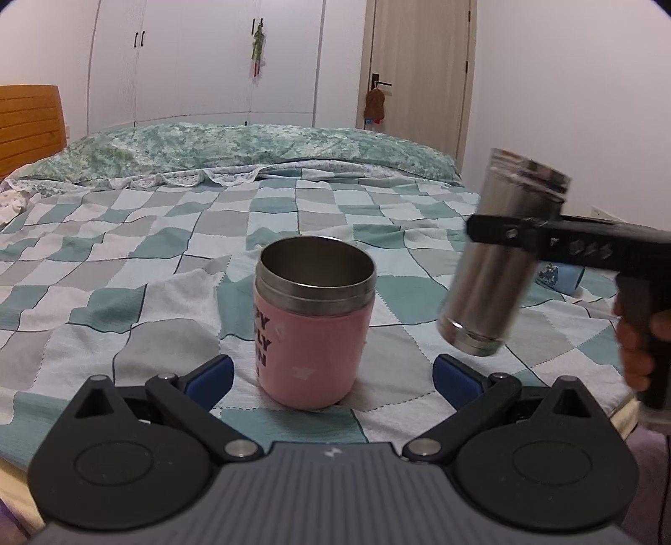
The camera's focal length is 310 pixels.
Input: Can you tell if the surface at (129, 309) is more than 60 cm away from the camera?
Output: No.
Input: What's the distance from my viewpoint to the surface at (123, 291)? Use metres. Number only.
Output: 0.295
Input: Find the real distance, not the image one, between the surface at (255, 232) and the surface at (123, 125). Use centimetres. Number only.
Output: 202.7
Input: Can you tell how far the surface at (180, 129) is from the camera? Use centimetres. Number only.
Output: 97.9
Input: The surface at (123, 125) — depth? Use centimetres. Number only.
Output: 164.2
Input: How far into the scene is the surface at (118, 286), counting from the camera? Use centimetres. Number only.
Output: 34.6
